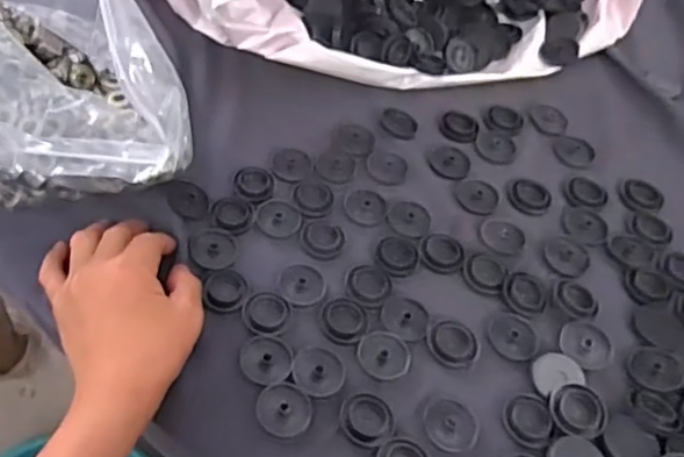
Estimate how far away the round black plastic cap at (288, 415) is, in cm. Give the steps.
Opposite edges: (255, 411), (313, 411)
Physical size ≈ 3.5 cm
Size in pixels = 313 − 255 = 58 px
Focal length ≈ 720 px
Depth = focal length × physical size / size in pixels = 720 × 3.5 / 58 = 43.4 cm
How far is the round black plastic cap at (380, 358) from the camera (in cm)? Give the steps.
Opposite edges: (356, 355), (411, 355)
Physical size ≈ 3.6 cm
Size in pixels = 411 − 356 = 55 px
Depth = focal length × physical size / size in pixels = 720 × 3.6 / 55 = 47.1 cm
